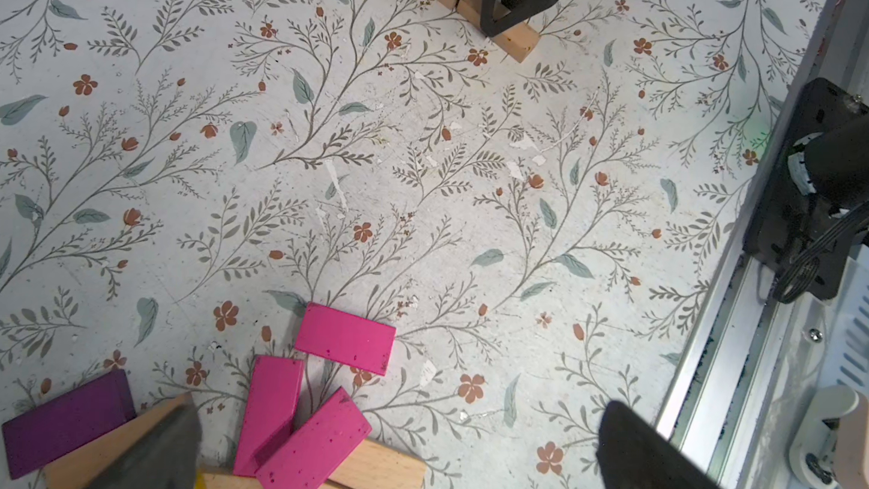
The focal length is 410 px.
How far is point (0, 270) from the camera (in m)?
0.259
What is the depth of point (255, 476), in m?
0.215
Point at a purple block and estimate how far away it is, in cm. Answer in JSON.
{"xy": [82, 414], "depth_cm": 22.9}
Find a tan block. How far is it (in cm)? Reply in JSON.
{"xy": [378, 471], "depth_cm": 23.4}
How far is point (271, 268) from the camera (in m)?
0.278
